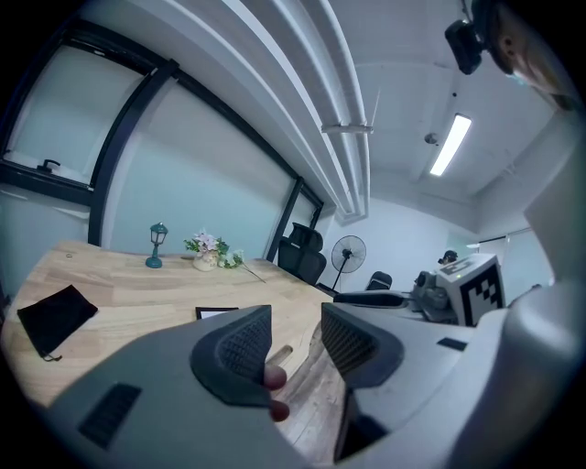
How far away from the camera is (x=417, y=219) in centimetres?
242.4

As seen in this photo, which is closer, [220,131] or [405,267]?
[220,131]

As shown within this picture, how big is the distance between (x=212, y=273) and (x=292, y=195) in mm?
1360

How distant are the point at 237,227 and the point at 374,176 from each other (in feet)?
11.092

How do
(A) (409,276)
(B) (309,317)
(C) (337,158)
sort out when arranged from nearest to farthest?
(B) (309,317) → (C) (337,158) → (A) (409,276)

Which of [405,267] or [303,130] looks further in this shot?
[405,267]

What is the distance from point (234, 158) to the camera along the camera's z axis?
1.026 meters

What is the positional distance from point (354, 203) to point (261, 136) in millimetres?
2082

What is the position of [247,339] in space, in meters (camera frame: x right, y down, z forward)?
(-0.032, 0.070, 0.076)

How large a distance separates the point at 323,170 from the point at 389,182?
2274 mm

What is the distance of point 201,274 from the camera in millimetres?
569

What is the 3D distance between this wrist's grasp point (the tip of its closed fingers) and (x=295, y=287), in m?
0.824

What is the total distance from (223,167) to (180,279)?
91.9 centimetres

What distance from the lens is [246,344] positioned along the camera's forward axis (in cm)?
7.5

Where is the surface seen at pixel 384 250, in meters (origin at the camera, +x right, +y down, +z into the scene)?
(1.928, 0.328, 2.688)

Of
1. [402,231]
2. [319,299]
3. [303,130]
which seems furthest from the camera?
[402,231]

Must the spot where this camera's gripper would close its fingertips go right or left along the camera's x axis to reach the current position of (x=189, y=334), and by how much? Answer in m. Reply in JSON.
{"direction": "left", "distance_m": 0.067}

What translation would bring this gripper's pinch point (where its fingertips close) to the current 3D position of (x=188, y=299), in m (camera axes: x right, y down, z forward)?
(-0.378, 0.168, 0.264)

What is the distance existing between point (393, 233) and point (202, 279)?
3.327m

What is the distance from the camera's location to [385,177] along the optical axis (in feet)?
9.461

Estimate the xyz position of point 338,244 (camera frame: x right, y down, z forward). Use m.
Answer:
(0.897, 0.182, 2.816)

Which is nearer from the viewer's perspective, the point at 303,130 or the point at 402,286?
the point at 303,130

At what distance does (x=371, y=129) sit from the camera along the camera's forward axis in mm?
763

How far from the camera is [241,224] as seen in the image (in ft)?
4.333

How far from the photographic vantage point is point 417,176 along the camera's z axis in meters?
2.333

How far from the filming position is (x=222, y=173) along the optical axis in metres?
0.989

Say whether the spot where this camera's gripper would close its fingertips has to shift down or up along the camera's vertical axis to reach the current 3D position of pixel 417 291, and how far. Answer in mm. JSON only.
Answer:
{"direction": "down", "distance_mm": 21}
